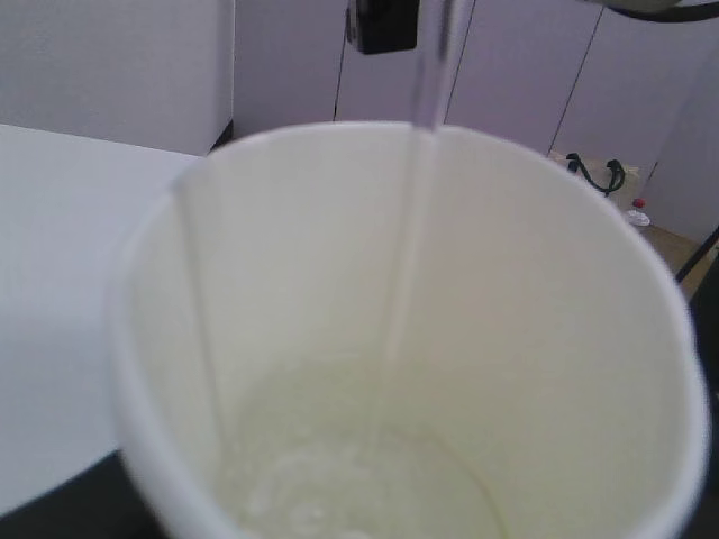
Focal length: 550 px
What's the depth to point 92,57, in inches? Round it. 33 inches or so.
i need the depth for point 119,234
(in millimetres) Around 353 millimetres.
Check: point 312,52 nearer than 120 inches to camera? Yes.
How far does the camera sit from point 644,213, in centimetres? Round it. I'd say 209 centimetres.
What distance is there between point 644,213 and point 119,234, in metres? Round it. Somewhere around 2.13 metres.
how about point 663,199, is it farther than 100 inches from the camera No.
